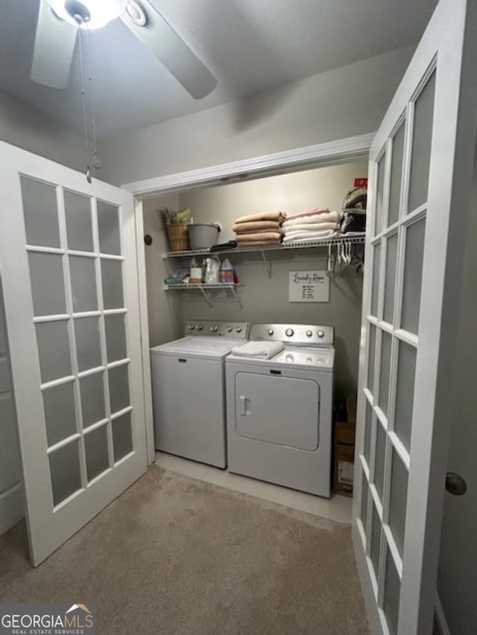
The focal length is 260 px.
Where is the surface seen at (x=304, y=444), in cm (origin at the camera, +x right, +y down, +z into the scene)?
(43, 84, 169)

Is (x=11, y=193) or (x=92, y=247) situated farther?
(x=92, y=247)

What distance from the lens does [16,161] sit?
1.16 m

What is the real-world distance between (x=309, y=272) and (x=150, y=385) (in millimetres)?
1650

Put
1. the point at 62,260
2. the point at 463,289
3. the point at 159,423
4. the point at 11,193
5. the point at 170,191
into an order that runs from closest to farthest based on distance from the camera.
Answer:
the point at 463,289 → the point at 11,193 → the point at 62,260 → the point at 170,191 → the point at 159,423

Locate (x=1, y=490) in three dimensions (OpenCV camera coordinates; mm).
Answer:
(-1378, 1008, 1485)

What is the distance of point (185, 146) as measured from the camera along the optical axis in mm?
1649

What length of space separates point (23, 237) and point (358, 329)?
229 cm

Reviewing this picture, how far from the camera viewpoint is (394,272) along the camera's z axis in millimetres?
924

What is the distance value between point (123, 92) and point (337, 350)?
233 cm

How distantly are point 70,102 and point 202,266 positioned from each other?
54.6 inches

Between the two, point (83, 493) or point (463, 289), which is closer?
point (463, 289)

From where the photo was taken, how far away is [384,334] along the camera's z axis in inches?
39.8

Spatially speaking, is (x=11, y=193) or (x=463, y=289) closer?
(x=463, y=289)

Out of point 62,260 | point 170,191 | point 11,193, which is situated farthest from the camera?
point 170,191

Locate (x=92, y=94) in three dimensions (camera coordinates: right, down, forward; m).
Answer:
(-0.83, -1.27, 1.46)

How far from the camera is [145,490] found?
181cm

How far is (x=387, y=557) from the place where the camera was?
2.97 feet

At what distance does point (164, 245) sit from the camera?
96.3 inches

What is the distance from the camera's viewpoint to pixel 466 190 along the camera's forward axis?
0.53m

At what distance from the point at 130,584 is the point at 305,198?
2.74 m

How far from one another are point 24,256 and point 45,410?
773 millimetres

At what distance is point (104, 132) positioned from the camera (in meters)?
1.82
